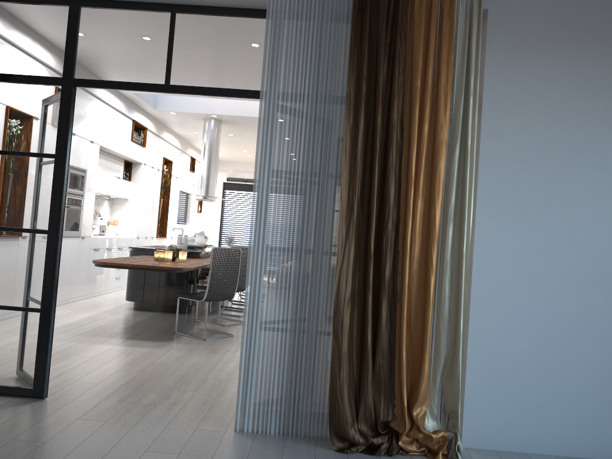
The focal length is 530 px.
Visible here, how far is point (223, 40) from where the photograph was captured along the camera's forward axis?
3.58m

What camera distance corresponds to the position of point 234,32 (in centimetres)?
358

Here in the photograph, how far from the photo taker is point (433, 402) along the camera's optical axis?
3144 millimetres

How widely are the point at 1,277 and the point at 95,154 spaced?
193 inches

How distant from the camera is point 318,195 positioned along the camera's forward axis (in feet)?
10.7

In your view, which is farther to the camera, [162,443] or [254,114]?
[254,114]

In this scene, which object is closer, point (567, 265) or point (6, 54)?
point (567, 265)

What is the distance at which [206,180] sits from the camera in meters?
10.2

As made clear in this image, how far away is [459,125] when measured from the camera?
10.5 feet

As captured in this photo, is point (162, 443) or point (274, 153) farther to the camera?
point (274, 153)

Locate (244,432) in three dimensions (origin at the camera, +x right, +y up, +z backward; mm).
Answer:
(-371, -1300, -3177)

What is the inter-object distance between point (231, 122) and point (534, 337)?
822 cm

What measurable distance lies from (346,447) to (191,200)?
11.8 metres

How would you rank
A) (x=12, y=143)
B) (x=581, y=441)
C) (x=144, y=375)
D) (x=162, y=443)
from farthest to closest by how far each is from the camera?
1. (x=144, y=375)
2. (x=12, y=143)
3. (x=581, y=441)
4. (x=162, y=443)

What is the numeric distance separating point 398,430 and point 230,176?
13.7 meters

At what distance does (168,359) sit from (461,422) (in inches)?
106

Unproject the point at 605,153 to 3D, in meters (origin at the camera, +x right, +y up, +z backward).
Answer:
(1.84, 0.38, -3.25)

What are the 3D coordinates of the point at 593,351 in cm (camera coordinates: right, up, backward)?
(174, -82, -320)

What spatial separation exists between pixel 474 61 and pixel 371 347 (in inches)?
72.7

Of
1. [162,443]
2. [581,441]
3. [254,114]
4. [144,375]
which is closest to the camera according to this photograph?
[162,443]

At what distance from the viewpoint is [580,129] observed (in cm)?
326

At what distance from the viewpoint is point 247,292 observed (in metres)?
3.26

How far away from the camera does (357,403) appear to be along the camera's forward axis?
3.06m
